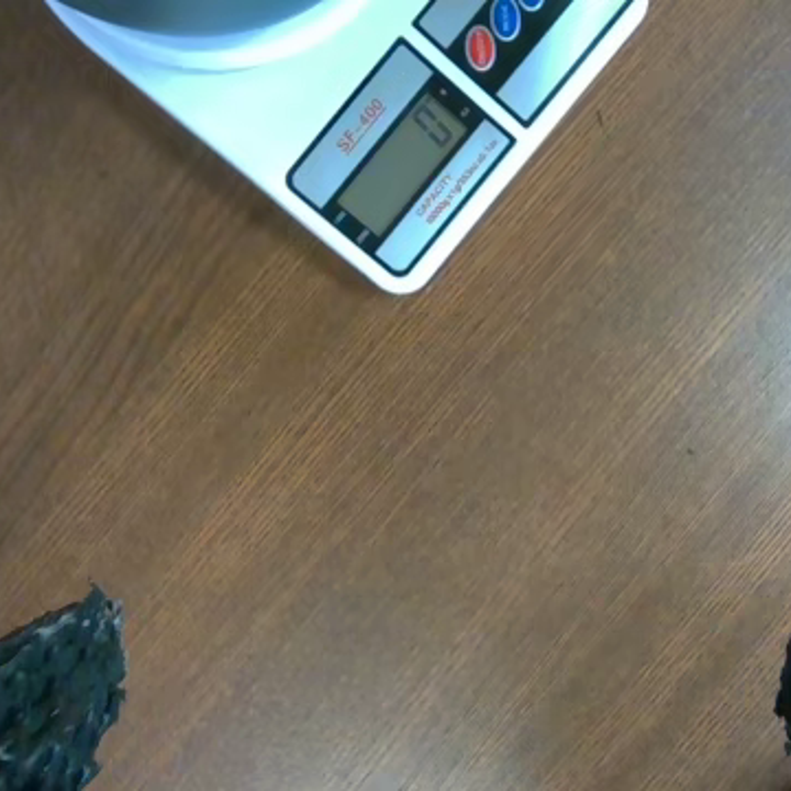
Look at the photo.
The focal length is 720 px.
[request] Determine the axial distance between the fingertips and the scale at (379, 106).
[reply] ~20.6 cm.
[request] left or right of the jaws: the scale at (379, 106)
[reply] Left.
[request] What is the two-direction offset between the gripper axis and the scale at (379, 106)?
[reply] Left by 3.1 cm; up by 5.3 cm.
